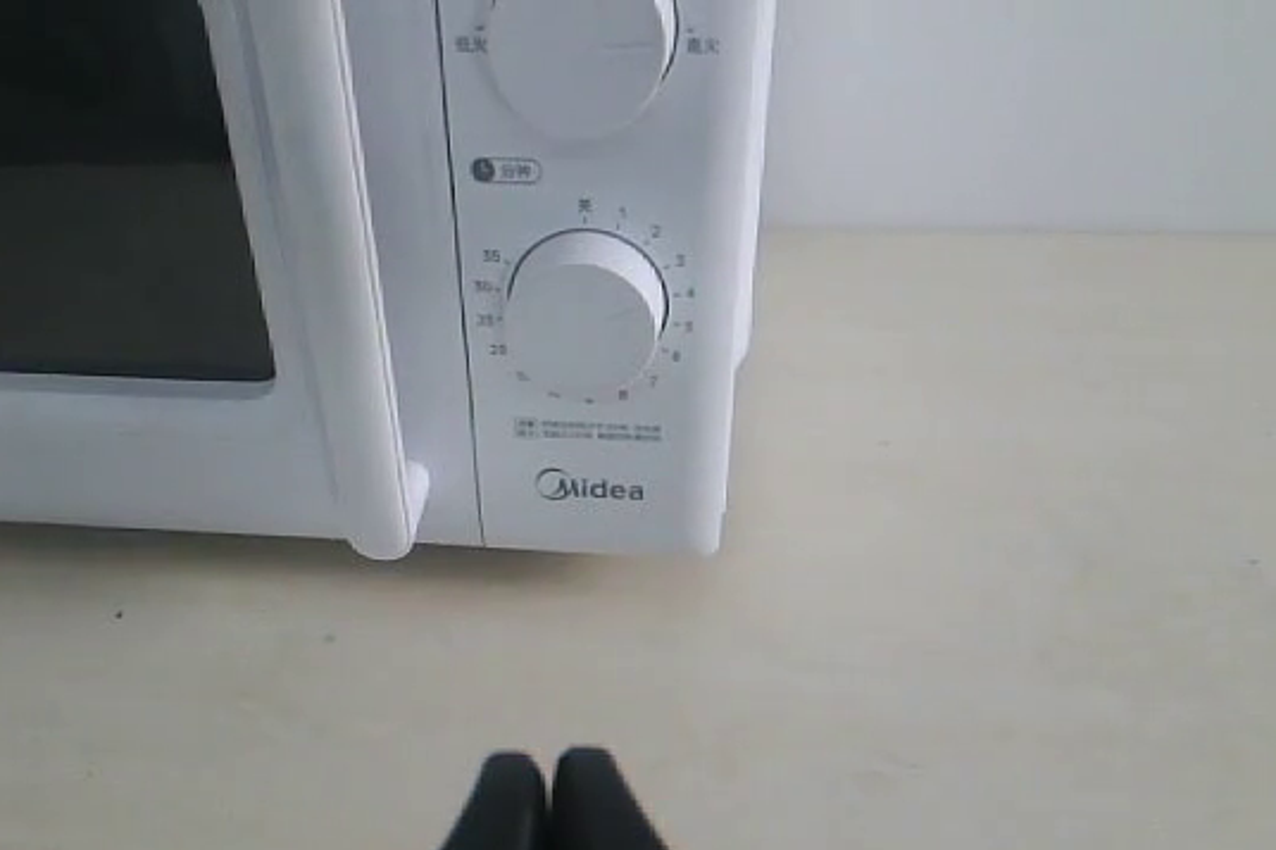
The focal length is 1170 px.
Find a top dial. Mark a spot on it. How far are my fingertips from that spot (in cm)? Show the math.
Where the fingertips would meet: pixel (550, 832), depth ≈ 12.0 cm
Top dial: pixel (577, 65), depth ≈ 28.3 cm
Forward = object depth - fingertip depth = 28.3 - 12.0 = 16.3 cm
Right of the fingertips ≈ 0.6 cm
Down from the fingertips ≈ -14.1 cm
Total distance = √(forward² + right² + down²) = √(16.3² + 0.6² + (-14.1)²) = 21.6 cm
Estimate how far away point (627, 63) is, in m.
0.280
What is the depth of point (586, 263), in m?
0.317
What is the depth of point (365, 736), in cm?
36.1
